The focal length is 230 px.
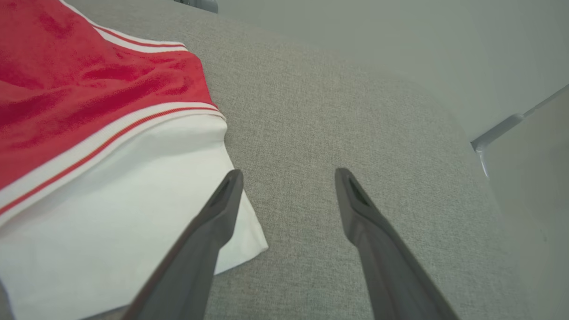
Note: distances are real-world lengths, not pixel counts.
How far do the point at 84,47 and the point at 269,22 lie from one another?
19.59 inches

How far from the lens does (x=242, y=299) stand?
13.1 centimetres

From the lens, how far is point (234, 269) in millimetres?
137

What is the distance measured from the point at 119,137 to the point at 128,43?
0.109 m

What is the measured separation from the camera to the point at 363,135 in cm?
23.4

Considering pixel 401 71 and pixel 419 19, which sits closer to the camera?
pixel 419 19

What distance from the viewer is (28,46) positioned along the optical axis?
0.146 meters

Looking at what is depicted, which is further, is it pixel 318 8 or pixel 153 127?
pixel 318 8

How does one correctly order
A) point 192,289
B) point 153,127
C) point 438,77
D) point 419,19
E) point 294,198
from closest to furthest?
point 192,289
point 153,127
point 294,198
point 419,19
point 438,77

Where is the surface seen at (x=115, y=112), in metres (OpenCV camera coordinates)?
(-0.105, -0.029, 0.138)

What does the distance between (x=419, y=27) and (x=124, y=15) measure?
0.600 metres

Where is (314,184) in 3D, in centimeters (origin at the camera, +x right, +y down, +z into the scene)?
(2.3, 2.0, 18.4)

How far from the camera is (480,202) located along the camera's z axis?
0.806 feet

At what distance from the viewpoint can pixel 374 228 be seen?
7.4cm

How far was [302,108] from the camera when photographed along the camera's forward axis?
22.6cm

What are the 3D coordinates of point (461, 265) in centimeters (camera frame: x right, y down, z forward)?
(14.9, 8.9, 19.2)

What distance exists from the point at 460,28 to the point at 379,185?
22.38 inches

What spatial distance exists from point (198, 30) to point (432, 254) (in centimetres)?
31.4

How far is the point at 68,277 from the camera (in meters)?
0.110

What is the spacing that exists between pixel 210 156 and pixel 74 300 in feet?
0.343

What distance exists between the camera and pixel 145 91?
15.7cm

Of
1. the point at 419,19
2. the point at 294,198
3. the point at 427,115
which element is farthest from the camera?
the point at 419,19

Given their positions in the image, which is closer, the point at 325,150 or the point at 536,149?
the point at 325,150
